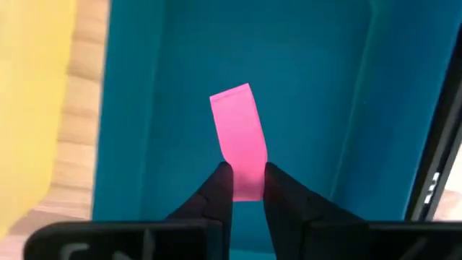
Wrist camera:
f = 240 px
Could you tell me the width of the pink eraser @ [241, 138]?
0.8 inches
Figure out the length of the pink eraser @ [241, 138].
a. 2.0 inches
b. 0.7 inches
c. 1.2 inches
a
